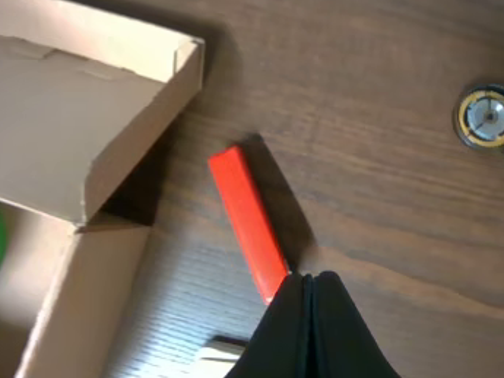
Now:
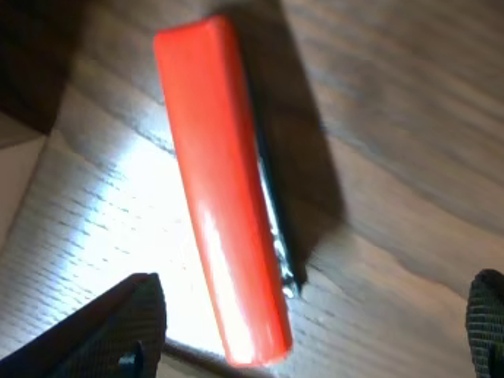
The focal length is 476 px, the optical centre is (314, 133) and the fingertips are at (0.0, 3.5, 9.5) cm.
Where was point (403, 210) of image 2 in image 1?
[340, 225]
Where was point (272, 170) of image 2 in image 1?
[271, 218]
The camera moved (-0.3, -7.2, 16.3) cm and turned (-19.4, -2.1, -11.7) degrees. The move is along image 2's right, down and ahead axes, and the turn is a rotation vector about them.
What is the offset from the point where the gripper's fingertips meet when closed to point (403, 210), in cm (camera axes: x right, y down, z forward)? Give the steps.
In image 1: (340, 225)
Lens distortion: small
With the camera's turn undone = (340, 225) rotated by (19.4, 2.1, 11.7) degrees = (355, 68)
Disparity in y = 68 - 210 = -142 px
Pixels from centre = 68 - 133 = -65 px
Depth = (focal length · move down - pixels from centre · move ahead) / disparity = (476 · (-7.2) - (-65) · 16.3) / (-142) = (-3427.2 - (-1059.5)) / (-142) = -2367.7 / (-142) = 16.7 cm
Right of the camera = (x - centre x) · depth / focal length = (403 - 314) · 16.7 / 476 = 3.1 cm
Down from the camera = (y - centre y) · depth / focal length = (210 - 133) · 16.7 / 476 = 2.7 cm
From the fingertips = (right, down, depth) - fingertips = (3.1, 2.7, 16.7) - (0.0, 3.5, 9.5) = (3.1, -0.8, 7.2) cm
Between the fingers? no
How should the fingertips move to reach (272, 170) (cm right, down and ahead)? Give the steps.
In image 1: (271, 218)
Lens distortion: small
With the camera's turn undone = (271, 218) rotated by (19.4, 2.1, 11.7) degrees = (289, 48)
Disparity in y = 48 - 170 = -122 px
Pixels from centre = 48 - 133 = -85 px
Depth = (focal length · move down - pixels from centre · move ahead) / disparity = (476 · (-7.2) - (-85) · 16.3) / (-122) = (-3427.2 - (-1385.5)) / (-122) = -2041.7 / (-122) = 16.7 cm
Right of the camera = (x - centre x) · depth / focal length = (272 - 314) · 16.7 / 476 = -1.5 cm
Down from the camera = (y - centre y) · depth / focal length = (170 - 133) · 16.7 / 476 = 1.3 cm
From the fingertips = (right, down, depth) - fingertips = (-1.5, 1.3, 16.7) - (0.0, 3.5, 9.5) = (-1.5, -2.2, 7.2) cm
Between the fingers? no
